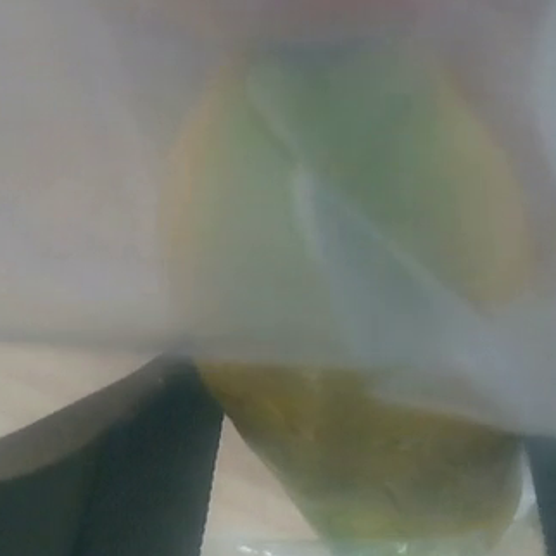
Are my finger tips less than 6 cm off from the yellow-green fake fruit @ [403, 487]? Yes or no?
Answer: yes
